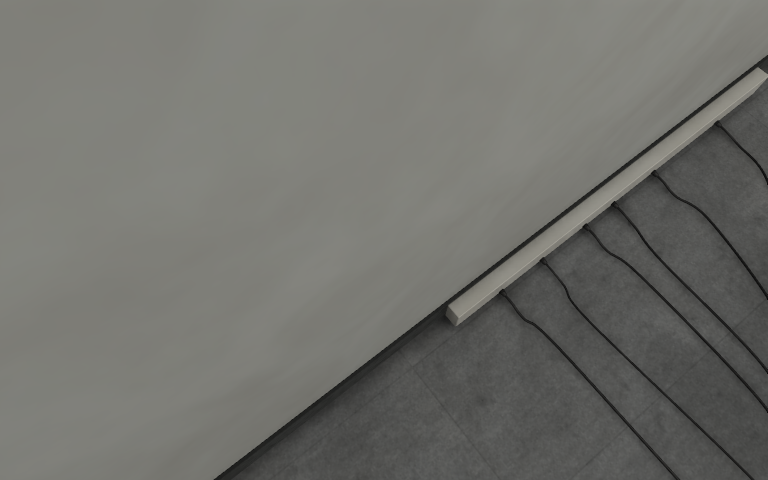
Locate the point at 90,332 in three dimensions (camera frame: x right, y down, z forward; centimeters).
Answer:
(-29.3, 9.2, 56.0)

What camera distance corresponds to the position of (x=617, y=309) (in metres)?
1.712

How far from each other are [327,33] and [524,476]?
4.654 feet

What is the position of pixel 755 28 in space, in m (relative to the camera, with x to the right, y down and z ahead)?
(0.990, -0.564, 1.495)

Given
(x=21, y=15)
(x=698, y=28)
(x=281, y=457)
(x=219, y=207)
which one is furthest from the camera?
(x=281, y=457)

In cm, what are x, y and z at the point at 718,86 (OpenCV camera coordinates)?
(108.3, -49.7, 181.5)

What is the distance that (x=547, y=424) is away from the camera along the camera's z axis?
5.195 ft

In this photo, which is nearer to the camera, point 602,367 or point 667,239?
point 602,367

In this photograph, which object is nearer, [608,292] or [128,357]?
[128,357]

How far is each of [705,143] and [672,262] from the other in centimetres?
48.3

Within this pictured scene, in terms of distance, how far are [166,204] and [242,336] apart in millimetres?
385

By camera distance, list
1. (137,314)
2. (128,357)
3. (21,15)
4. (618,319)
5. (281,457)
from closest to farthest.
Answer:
(21,15) → (137,314) → (128,357) → (281,457) → (618,319)

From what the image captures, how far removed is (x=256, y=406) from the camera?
1.176m

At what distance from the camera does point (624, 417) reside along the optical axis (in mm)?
1587

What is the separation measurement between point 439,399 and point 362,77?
4.146 ft

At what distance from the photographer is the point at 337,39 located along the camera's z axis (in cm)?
46.2

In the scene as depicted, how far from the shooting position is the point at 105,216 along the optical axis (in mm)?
446

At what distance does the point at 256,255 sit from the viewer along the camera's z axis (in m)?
0.661

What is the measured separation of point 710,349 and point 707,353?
16 millimetres

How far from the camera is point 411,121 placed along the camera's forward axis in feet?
2.145

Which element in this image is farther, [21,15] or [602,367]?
[602,367]

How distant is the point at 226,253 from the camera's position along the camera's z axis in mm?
613

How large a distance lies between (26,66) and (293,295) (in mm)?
553
